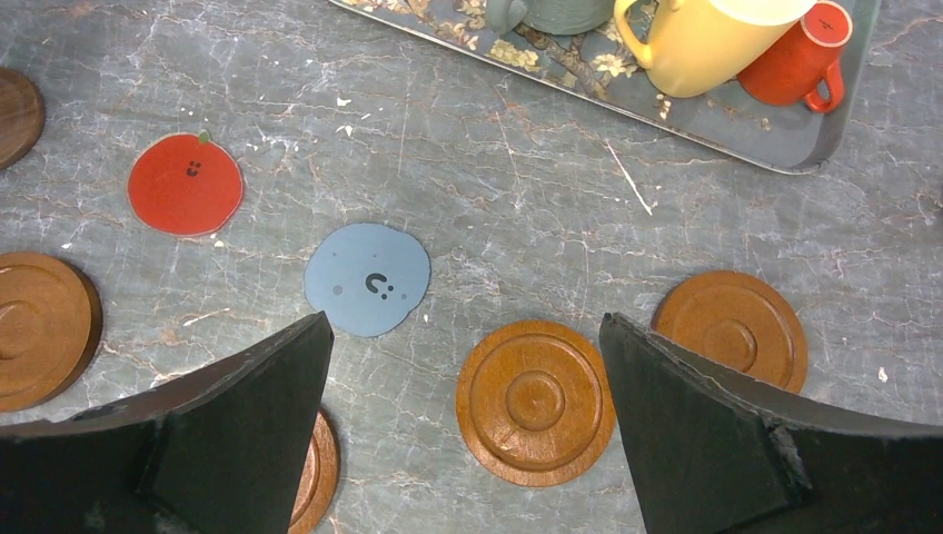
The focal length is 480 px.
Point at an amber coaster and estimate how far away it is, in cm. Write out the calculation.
Location: (535, 412)
Edge pixels: (515, 322), (551, 484)
Size in the image = √((551 − 515)² + (484 − 322)²) = 166 px
Physical size ≈ 10.8 cm
Depth = focal length × physical size / size in the image = 480 × 10.8 / 166 = 31.2 cm
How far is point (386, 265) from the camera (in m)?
0.350
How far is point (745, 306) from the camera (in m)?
0.342
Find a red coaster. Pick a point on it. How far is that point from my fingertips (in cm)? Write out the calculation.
Where the fingertips would meet: at (464, 322), depth ≈ 15.0 cm
Red coaster: at (185, 183), depth ≈ 36.0 cm
Forward = object depth − fingertip depth = 36.0 − 15.0 = 21.0 cm
Right of the fingertips ≈ -21.2 cm
Down from the fingertips ≈ -8.1 cm
Total distance = √(forward² + right² + down²) = √(21.0² + (-21.2)² + (-8.1)²) = 30.9 cm
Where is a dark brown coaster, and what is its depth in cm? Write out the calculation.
Location: (50, 305)
Edge pixels: (51, 257), (51, 397)
Size in the image = 397 − 257 = 140 px
Physical size ≈ 9.7 cm
Depth = focal length × physical size / size in the image = 480 × 9.7 / 140 = 33.3 cm
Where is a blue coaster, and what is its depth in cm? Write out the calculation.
Location: (368, 269)
Edge pixels: (328, 236), (406, 315)
Size in the image = √((406 − 328)² + (315 − 236)²) = 111 px
Physical size ≈ 8.3 cm
Depth = focal length × physical size / size in the image = 480 × 8.3 / 111 = 35.9 cm
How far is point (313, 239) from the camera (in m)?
0.354
